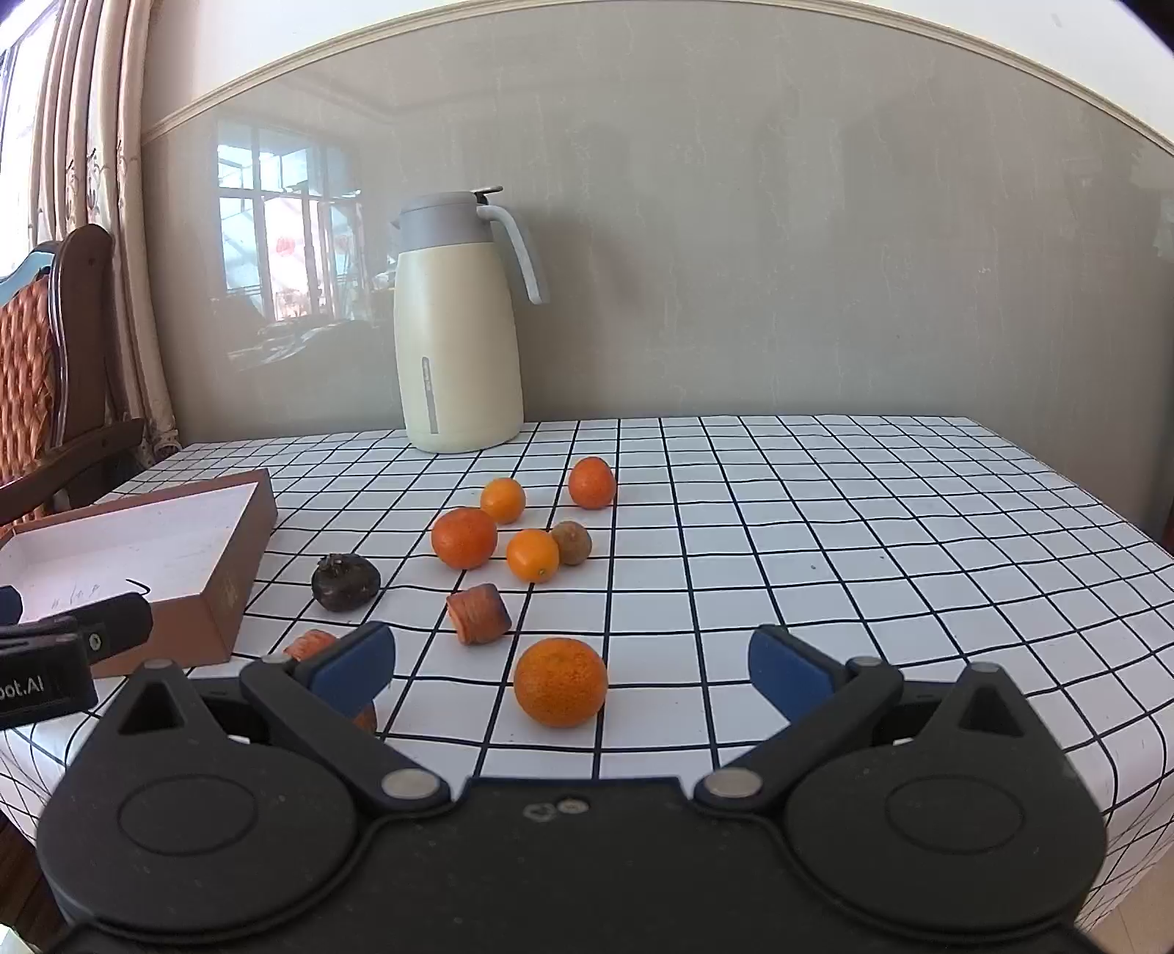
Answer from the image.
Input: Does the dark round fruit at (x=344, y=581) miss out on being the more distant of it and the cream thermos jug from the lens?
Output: Yes
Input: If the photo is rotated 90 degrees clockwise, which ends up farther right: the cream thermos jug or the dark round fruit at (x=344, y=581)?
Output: The cream thermos jug
